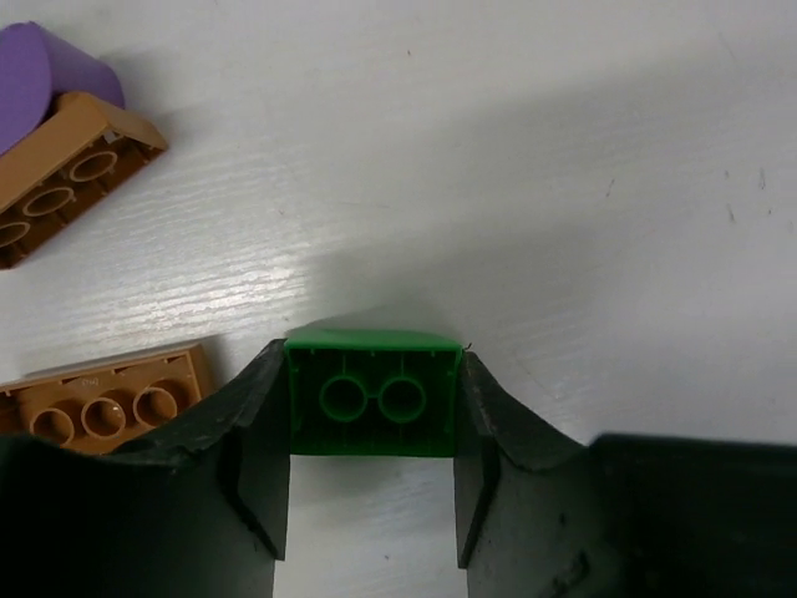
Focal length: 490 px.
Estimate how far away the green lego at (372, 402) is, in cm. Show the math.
True span: about 3.5 cm
Edge pixels: (371, 454), (374, 331)
Apparent span = sqrt((374 - 371)^2 + (454 - 331)^2) = 123 px
Distance from the camera = focal length * true span / apparent span = 490 * 3.5 / 123 = 13.9 cm
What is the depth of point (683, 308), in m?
0.15
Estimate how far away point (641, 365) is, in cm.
15.4
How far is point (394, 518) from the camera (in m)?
0.16
